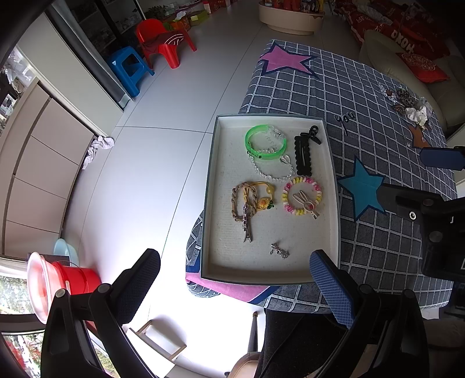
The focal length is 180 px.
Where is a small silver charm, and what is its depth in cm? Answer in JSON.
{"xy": [280, 251], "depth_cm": 26.6}
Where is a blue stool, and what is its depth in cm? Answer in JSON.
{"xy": [128, 68], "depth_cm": 107.5}
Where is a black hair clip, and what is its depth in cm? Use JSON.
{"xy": [303, 155], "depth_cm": 30.0}
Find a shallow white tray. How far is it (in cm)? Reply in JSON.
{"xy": [215, 186], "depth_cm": 31.0}
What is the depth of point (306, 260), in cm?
25.8
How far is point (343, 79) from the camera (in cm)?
36.0
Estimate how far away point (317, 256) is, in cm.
9.3
